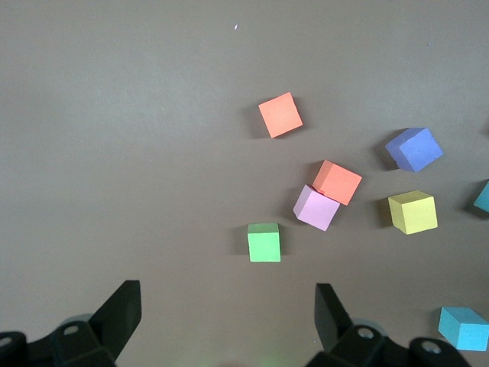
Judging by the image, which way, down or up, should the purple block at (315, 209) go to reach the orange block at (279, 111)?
Up
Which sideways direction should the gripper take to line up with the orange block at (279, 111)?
Right
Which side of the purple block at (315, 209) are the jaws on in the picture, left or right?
Left
